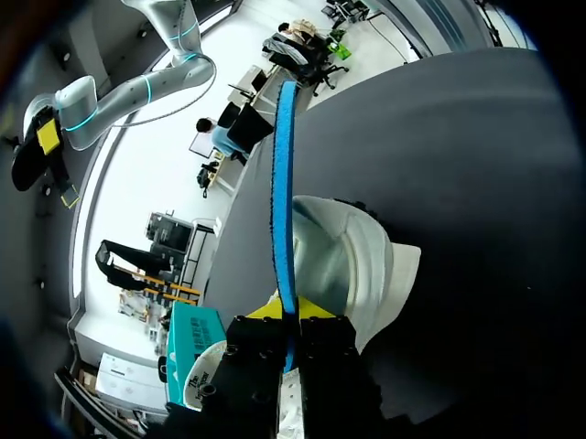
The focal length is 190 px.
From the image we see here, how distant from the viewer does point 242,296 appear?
0.413 meters

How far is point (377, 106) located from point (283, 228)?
306 millimetres

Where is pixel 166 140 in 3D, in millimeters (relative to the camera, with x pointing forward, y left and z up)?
(2274, 1889, 1267)

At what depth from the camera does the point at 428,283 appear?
13.1 centimetres

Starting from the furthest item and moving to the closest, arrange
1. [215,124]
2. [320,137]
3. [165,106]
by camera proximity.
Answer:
[165,106] > [215,124] > [320,137]

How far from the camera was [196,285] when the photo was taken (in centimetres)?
275.8

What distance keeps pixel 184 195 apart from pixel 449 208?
2993 millimetres

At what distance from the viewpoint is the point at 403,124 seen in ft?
0.668

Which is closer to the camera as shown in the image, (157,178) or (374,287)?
(374,287)

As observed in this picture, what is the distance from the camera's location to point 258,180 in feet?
1.947

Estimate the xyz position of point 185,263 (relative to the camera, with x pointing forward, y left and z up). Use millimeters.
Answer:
(2184, 1359, -509)

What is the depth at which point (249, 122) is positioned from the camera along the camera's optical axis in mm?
1762

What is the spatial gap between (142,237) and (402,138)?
312.8cm

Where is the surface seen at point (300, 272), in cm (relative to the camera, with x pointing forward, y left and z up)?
(11.8, -0.6, -3.0)

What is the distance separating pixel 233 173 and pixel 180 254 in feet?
4.281

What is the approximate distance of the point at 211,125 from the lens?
195.9cm

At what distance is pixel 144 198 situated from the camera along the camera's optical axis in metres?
2.221

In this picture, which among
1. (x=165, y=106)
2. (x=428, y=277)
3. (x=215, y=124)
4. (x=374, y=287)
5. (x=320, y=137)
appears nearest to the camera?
(x=374, y=287)

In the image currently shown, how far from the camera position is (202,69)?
427 millimetres

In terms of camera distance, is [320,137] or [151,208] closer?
[320,137]

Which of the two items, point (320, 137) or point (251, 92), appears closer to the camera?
point (320, 137)

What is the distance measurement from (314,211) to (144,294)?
2.920m

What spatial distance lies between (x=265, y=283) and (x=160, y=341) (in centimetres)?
331.6
